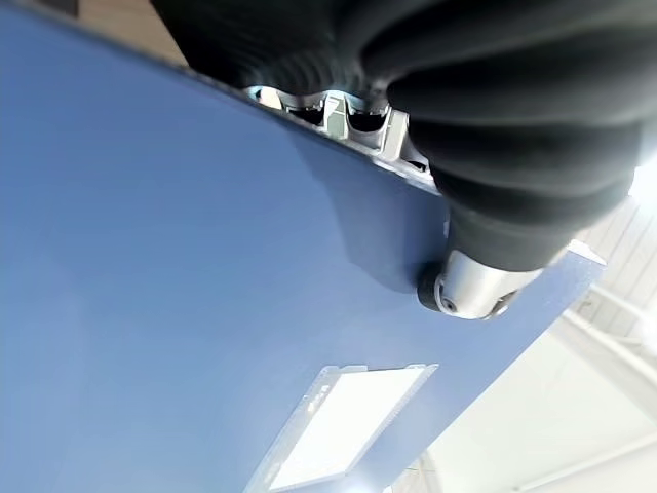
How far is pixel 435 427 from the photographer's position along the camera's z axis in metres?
0.22

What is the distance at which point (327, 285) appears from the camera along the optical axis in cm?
11.1

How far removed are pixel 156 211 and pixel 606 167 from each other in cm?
8.7

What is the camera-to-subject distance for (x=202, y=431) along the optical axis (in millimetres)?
127

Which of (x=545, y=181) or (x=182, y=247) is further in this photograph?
(x=182, y=247)

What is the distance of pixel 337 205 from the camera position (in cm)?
9.4

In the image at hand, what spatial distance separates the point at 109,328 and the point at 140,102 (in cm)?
5.8

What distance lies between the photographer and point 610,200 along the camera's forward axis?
0.204 feet

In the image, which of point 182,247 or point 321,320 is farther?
point 321,320

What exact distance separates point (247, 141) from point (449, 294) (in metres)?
0.08

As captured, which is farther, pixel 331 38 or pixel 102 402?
pixel 102 402

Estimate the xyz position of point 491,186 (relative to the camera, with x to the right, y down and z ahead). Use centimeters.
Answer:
(3.3, -1.6, 6.9)

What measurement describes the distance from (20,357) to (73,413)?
0.089 feet

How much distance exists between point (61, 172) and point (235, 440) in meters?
0.12

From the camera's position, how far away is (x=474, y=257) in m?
0.09

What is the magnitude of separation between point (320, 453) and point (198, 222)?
148mm

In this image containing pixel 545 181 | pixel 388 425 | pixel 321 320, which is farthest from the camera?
pixel 388 425

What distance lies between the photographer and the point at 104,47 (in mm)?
57

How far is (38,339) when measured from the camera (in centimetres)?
8.0

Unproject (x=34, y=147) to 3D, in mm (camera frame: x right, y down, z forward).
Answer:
(-56, -22, 60)

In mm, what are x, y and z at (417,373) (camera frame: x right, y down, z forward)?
(42, 56, 166)

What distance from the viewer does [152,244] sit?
7.9 cm

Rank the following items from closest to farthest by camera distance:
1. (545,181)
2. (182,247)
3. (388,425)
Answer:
1. (545,181)
2. (182,247)
3. (388,425)
